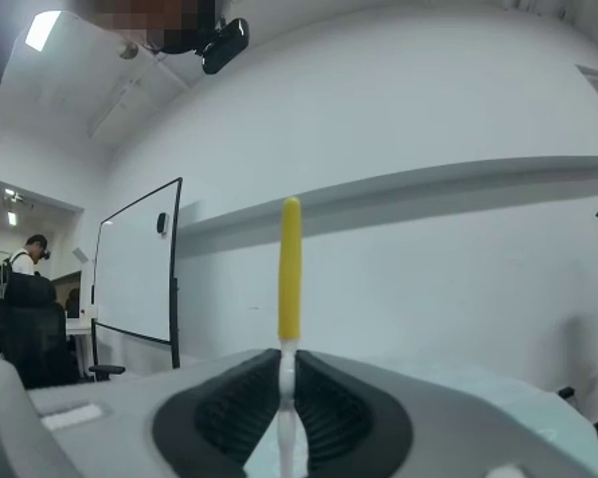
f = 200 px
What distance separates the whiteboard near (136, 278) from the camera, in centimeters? 103.1
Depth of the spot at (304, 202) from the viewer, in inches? 39.7
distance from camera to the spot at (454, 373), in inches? 24.9
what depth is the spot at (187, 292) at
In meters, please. 1.237
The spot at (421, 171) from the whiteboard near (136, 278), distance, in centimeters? 163.6
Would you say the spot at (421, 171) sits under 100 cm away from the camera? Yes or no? Yes
